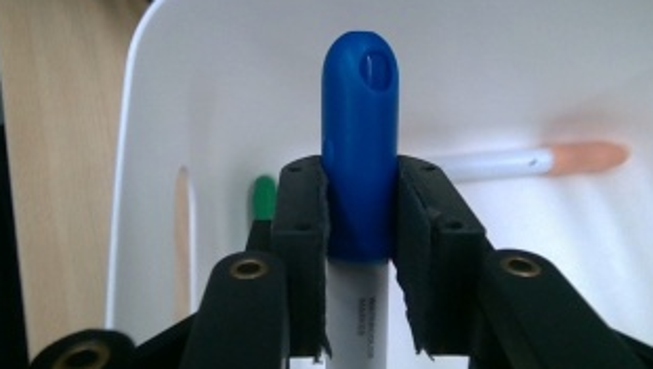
Find the distance between the spot at pixel x=538, y=133 and the camera.
1. 26.2 cm
2. 112.2 cm
3. 54.2 cm
4. 232.0 cm
Answer:
1.
Checking: how far is the spot at pixel x=423, y=61 from my camera right now?
1. 13.0 cm
2. 19.1 cm
Answer:
2.
Please tell me the depth of the spot at pixel x=11, y=279 as seen from the camera.
1. 28.8 cm
2. 16.4 cm
Answer:
1.
Straight-line distance, the spot at pixel x=108, y=91 to the spot at pixel x=11, y=279?
1. 6.9 cm
2. 13.5 cm
Answer:
2.
camera to the spot at pixel x=509, y=275 longer than camera to the spot at pixel x=108, y=91?
1. No
2. Yes
Answer:
1.
How far does the spot at pixel x=446, y=367 sit from the spot at pixel x=538, y=133?
1. 9.7 cm
2. 14.0 cm
Answer:
2.
Please report the distance between the lens and the spot at pixel x=446, y=367.
1. 23.4 cm
2. 50.2 cm
Answer:
1.
